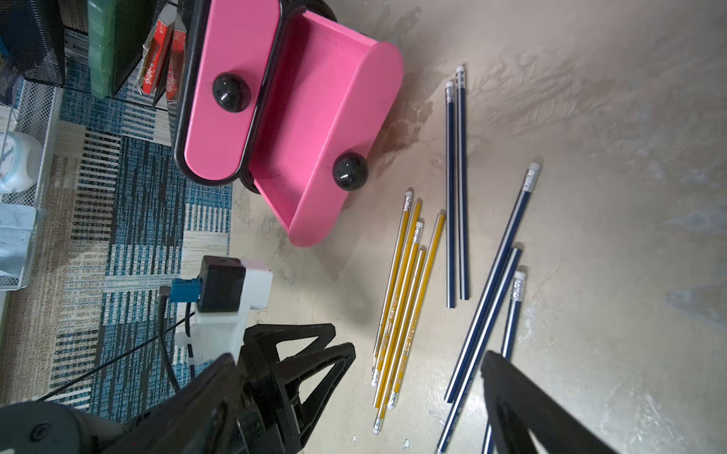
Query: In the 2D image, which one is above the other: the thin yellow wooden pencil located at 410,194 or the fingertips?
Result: the thin yellow wooden pencil located at 410,194
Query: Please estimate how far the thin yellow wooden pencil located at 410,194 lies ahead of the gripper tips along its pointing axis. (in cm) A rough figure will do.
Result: 19 cm
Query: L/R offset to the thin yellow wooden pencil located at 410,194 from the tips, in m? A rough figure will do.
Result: right: 0.05 m
